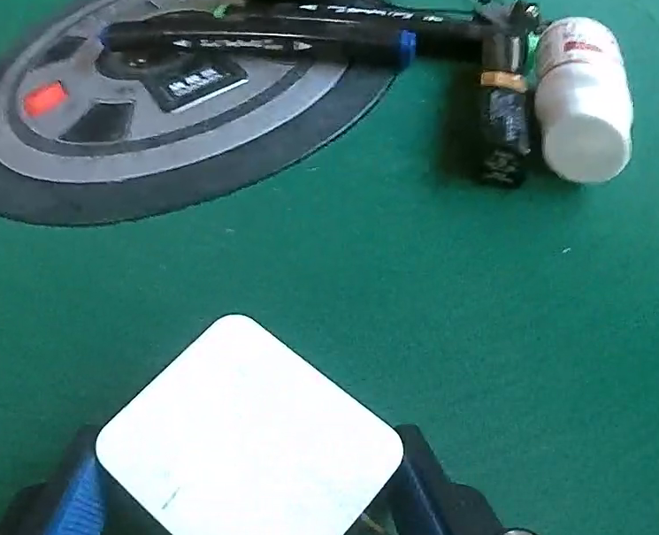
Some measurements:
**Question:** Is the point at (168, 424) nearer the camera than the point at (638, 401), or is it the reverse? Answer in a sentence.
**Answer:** The point at (168, 424) and the point at (638, 401) differ in depth, and the closer of them is the point at (168, 424).

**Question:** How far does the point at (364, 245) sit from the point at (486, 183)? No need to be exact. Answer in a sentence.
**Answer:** The real-world distance between the point at (486, 183) and the point at (364, 245) is approximately 2 inches.

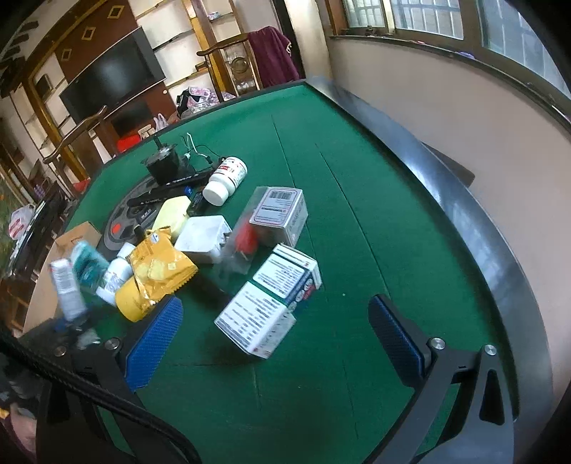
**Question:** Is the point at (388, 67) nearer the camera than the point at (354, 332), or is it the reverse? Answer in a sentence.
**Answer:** The point at (388, 67) and the point at (354, 332) differ in depth, and the closer of them is the point at (354, 332).

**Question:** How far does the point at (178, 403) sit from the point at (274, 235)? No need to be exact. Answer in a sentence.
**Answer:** The real-world distance between the point at (274, 235) and the point at (178, 403) is approximately 7 inches.

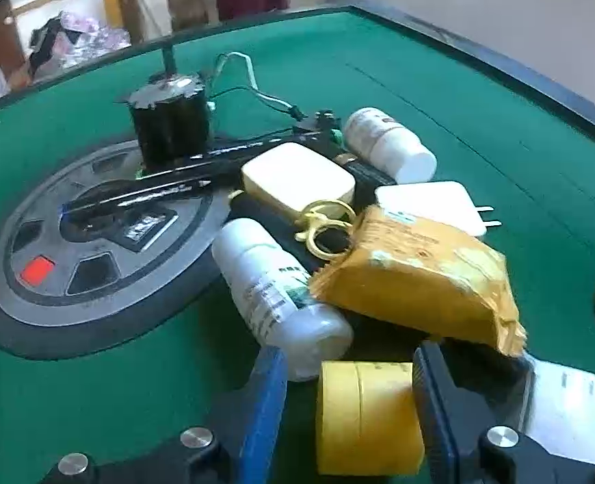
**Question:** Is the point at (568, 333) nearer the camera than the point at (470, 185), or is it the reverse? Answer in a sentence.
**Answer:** The point at (568, 333) and the point at (470, 185) differ in depth, and the closer of them is the point at (568, 333).

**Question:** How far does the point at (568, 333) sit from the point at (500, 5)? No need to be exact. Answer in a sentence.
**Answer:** The real-world distance between the point at (500, 5) and the point at (568, 333) is approximately 49 inches.

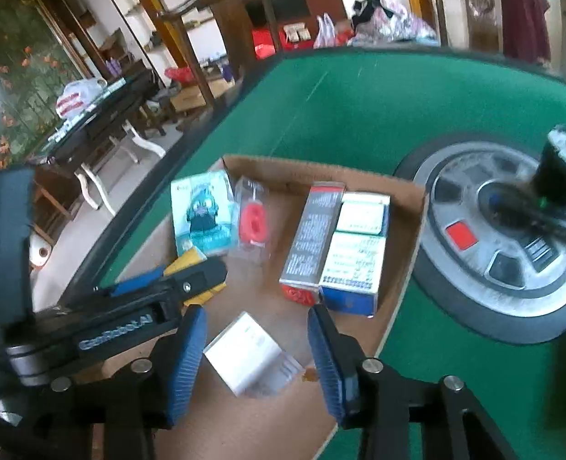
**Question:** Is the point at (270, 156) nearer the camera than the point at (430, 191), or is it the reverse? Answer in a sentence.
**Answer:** The point at (270, 156) and the point at (430, 191) differ in depth, and the closer of them is the point at (430, 191).

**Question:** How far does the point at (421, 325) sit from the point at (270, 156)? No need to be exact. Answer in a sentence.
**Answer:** The real-world distance between the point at (270, 156) and the point at (421, 325) is approximately 9 inches.

